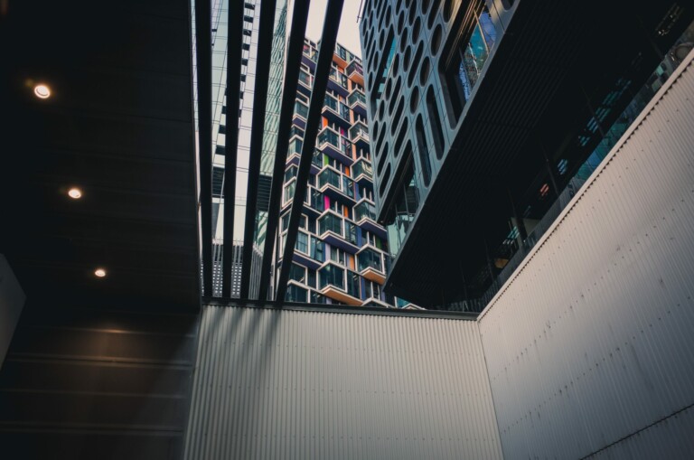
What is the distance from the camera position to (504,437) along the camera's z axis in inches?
427

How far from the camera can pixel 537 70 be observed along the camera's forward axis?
1200cm

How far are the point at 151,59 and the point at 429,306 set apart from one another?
54.0ft

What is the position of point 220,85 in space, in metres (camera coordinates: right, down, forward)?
(-2.15, -2.47, 8.20)

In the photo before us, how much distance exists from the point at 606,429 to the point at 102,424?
30.5 ft

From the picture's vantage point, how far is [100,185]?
8.00 meters

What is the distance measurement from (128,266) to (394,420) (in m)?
6.69

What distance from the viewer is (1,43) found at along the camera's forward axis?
228 inches

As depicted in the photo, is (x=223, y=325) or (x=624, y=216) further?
(x=223, y=325)

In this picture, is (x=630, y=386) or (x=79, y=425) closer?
(x=630, y=386)

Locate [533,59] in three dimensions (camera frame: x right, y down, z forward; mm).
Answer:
(4561, -4175, 11758)

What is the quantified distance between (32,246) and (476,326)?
10.4m

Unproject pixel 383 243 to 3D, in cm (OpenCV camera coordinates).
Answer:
(378, 140, 4962)

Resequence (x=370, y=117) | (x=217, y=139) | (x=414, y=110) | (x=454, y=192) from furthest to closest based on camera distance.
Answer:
(x=370, y=117) → (x=414, y=110) → (x=454, y=192) → (x=217, y=139)

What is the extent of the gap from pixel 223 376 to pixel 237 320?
1413mm

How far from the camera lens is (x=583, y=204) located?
891 centimetres

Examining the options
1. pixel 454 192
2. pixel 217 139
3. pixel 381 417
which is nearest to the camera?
pixel 217 139

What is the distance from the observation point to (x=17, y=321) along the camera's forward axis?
10.2 m

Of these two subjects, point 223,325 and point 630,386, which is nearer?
point 630,386

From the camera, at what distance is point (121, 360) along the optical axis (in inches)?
410

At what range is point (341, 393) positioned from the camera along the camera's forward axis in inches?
435

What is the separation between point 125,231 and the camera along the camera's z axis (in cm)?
905

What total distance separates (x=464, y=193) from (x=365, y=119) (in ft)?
147
